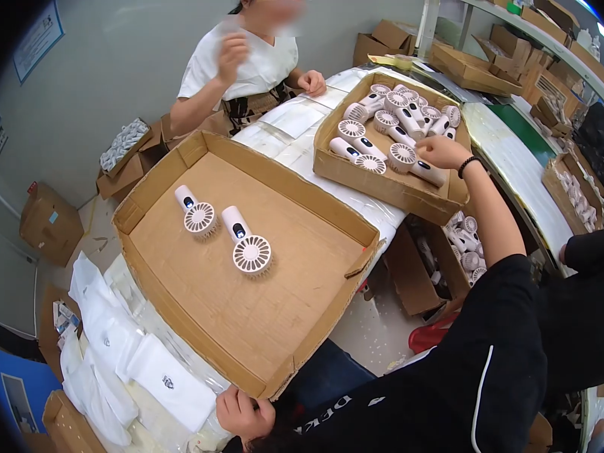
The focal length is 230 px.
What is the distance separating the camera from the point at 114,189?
132.0 cm

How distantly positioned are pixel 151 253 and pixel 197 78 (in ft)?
1.550

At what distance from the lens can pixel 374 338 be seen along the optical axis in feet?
3.205

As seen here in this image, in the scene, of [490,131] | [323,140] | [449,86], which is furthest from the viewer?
[449,86]

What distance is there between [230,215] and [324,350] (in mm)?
374

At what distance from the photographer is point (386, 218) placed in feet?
1.393

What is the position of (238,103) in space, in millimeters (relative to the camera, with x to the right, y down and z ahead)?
(-217, -416, 682)

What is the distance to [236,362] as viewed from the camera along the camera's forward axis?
1.012 feet

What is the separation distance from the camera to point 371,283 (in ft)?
3.577

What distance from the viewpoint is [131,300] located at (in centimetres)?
36.7

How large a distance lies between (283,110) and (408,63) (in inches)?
26.53

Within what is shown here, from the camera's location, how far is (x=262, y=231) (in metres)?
0.415

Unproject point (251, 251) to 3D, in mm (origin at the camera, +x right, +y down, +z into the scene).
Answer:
(-79, 39, 358)

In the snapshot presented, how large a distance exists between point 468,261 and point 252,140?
756mm

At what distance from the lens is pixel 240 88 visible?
0.616 m

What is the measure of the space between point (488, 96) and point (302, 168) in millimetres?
1068

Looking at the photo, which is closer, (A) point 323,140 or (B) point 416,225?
(A) point 323,140

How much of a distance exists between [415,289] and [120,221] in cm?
94.7

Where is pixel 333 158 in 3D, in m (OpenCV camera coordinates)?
(0.056, -0.124, 0.404)

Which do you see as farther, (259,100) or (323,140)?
(259,100)

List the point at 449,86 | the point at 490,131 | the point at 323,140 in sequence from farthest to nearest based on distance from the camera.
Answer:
the point at 449,86, the point at 490,131, the point at 323,140

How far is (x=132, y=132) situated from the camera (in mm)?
1220

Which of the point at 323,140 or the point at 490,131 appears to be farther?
the point at 490,131
